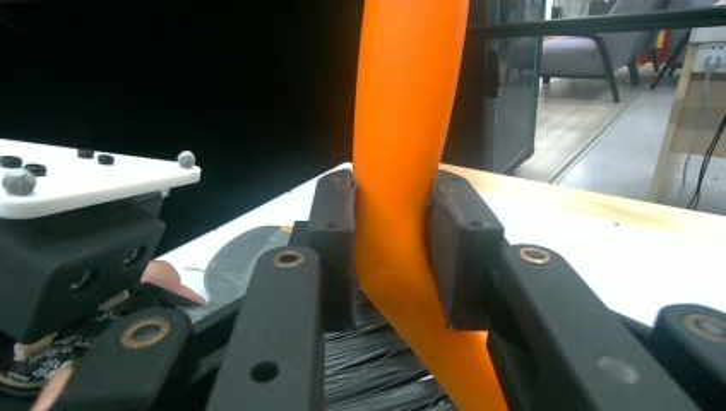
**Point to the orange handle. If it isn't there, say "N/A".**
(403, 129)

